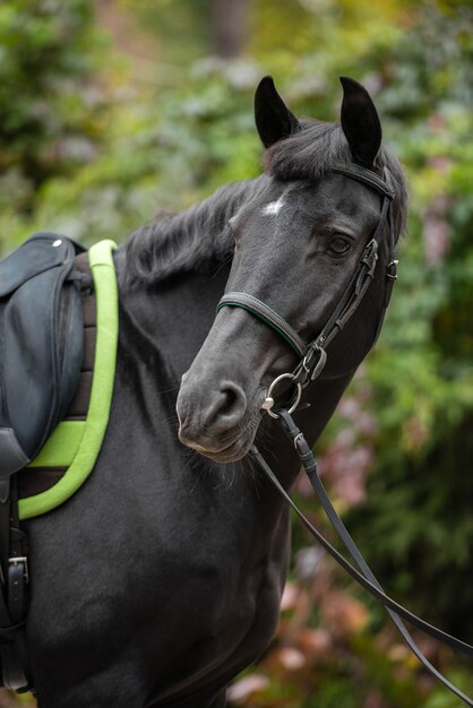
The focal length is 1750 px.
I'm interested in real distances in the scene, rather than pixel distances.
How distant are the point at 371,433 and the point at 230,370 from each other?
6502 mm

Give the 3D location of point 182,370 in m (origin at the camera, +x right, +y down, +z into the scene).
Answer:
(-0.15, 0.04, 4.78)

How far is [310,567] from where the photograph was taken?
10359 mm

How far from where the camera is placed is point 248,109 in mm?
13008

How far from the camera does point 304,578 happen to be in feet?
34.1

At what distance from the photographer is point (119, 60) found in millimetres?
15039

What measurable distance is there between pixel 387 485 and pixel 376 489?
158 millimetres

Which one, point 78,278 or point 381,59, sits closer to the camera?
point 78,278

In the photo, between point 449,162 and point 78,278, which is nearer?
point 78,278

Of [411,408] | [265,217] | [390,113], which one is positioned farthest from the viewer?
[390,113]

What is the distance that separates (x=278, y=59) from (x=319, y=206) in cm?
990

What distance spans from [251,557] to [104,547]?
0.44 m

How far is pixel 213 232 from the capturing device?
482cm

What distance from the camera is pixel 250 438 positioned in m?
4.14

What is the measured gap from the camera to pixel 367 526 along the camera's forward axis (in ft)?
38.0

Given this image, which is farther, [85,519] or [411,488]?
[411,488]

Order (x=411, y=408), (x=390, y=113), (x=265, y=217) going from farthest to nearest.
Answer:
(x=390, y=113)
(x=411, y=408)
(x=265, y=217)

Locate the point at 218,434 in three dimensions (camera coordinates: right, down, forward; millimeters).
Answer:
(-39, 180, 3904)

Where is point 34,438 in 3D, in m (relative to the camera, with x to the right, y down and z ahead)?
(-0.51, 0.21, 4.46)

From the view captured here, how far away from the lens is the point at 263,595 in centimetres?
490

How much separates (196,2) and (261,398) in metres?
30.2

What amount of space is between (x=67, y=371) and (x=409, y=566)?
725 centimetres

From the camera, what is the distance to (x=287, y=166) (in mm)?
4340
